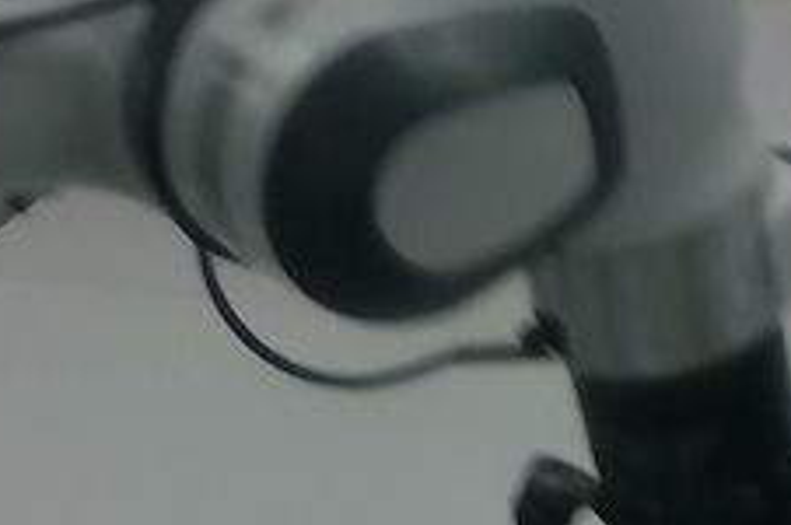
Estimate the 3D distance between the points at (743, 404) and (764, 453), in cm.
2.2
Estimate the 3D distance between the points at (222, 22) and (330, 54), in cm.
5.7
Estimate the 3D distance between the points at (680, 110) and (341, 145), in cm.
11.5
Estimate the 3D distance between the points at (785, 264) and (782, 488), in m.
0.09
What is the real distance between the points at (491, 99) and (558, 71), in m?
0.02
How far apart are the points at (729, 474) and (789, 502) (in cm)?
3.6
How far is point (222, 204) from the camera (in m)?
0.61
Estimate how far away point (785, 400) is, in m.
0.71
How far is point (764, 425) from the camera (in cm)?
70.2
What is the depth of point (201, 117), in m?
0.61
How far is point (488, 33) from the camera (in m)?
0.59
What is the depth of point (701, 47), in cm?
62.8
